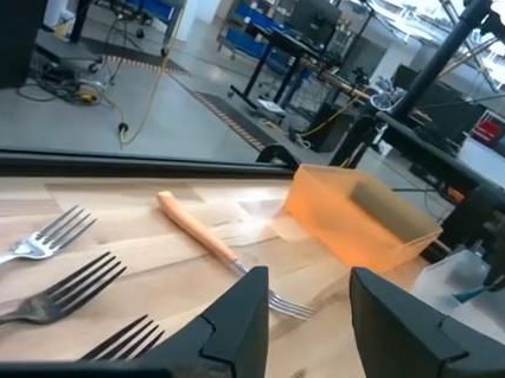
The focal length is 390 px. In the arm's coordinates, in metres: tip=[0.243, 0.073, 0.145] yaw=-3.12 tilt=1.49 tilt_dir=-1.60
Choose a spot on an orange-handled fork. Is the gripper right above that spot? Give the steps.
Orange-handled fork: at (209, 236)
Spot straight below the gripper: below the picture
Gap right in the picture ≈ -0.008 m
Gap up in the picture ≈ 0.251 m
Picture right, in the arm's axes = (cos(yaw), sin(yaw)) = (cos(-3.12), sin(-3.12)) = (-1.000, -0.022)
Picture up, in the arm's axes = (-sin(yaw), cos(yaw)) = (0.022, -1.000)
Move = gap right × picture right + gap up × picture up = -0.008 × (-1.000, -0.022) + 0.251 × (0.022, -1.000) = (0.014, -0.251) m
Target = tip + move = (0.243, 0.073) + (0.014, -0.251) = (0.257, -0.178) m
Length of the move = √(0.014² + (-0.251)²) = 0.251 m
Lined up (within 0.02 m)? 0.251 ≥ 0.02, so no
